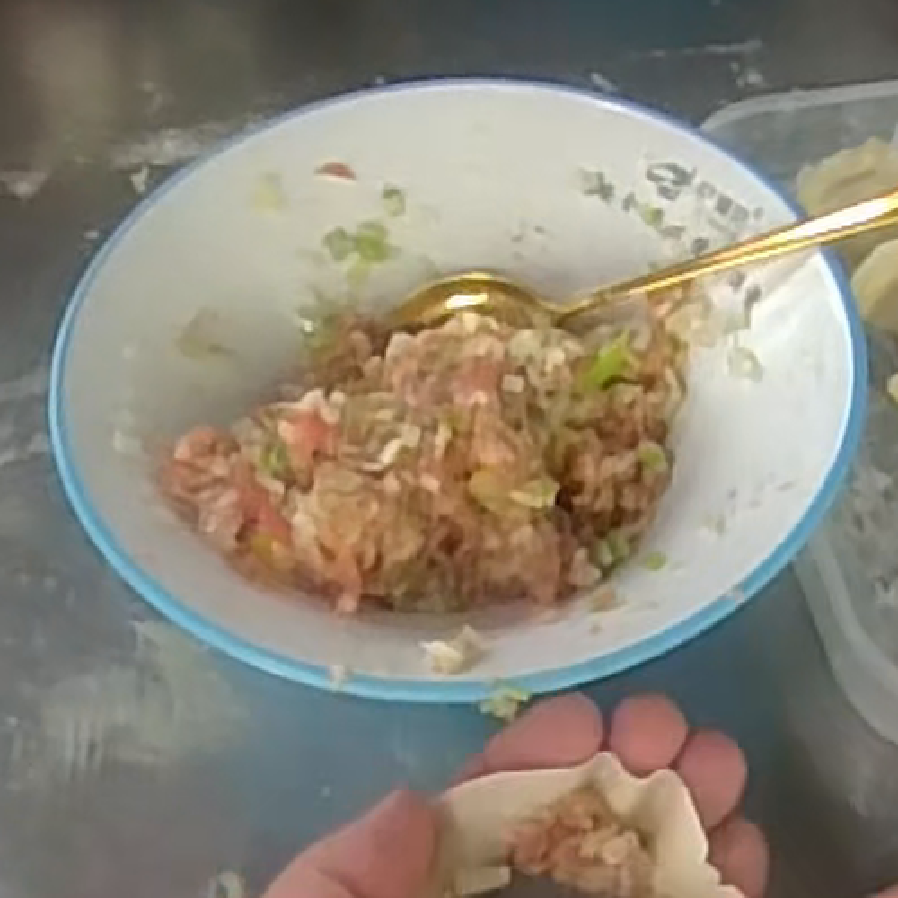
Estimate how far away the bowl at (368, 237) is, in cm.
37.3
